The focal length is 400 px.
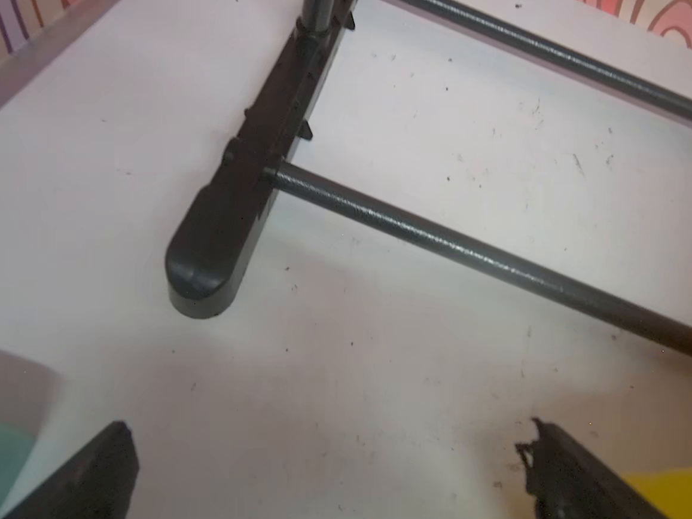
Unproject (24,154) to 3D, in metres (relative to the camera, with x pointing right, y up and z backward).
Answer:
(-0.146, 0.045, -0.172)

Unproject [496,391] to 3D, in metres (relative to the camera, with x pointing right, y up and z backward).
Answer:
(0.065, -0.053, -0.184)

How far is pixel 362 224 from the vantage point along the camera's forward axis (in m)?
0.19

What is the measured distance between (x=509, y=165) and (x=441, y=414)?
5.86 inches

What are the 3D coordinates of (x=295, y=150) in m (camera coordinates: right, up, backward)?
(-0.027, 0.054, -0.207)

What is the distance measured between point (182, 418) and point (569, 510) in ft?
0.40

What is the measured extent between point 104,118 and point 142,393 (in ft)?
0.42

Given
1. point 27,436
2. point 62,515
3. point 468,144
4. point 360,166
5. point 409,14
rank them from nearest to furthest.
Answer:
point 62,515
point 27,436
point 360,166
point 468,144
point 409,14

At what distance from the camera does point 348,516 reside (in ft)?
0.49

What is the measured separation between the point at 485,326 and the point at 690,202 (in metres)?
0.19

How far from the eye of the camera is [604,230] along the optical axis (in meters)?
0.24

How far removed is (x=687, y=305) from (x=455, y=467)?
170mm

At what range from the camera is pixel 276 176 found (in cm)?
17.9

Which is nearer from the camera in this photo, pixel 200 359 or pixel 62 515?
pixel 62 515

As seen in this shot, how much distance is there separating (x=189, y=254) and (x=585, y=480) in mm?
129

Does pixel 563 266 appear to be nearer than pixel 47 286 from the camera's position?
No

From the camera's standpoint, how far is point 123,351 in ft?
0.50

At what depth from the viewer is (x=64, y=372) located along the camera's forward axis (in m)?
0.14

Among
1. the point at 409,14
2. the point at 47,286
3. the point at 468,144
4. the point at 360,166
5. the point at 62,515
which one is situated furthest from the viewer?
the point at 409,14

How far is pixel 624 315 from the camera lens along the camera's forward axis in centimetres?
20.5

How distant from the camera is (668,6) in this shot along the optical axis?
390mm

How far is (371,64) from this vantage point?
0.842 ft

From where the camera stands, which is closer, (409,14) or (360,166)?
(360,166)
